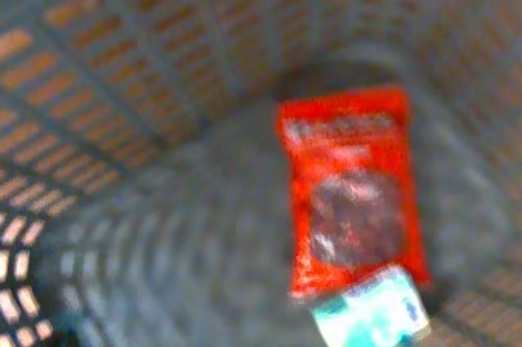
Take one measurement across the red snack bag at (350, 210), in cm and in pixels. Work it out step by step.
True size ≈ 15.3 cm
Endpoints: (337, 94), (359, 281)
Size in the image = √((359 - 337)² + (281 - 94)²) = 188 px
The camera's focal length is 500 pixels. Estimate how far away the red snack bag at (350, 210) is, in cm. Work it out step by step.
Depth = focal length × true size / size in the image = 500 × 15.3 / 188 = 40.7 cm
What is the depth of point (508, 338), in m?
0.301
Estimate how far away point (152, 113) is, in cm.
34.5
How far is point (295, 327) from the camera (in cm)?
41.1
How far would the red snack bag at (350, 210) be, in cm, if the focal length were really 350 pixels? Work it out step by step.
Depth = focal length × true size / size in the image = 350 × 15.3 / 188 = 28.5 cm
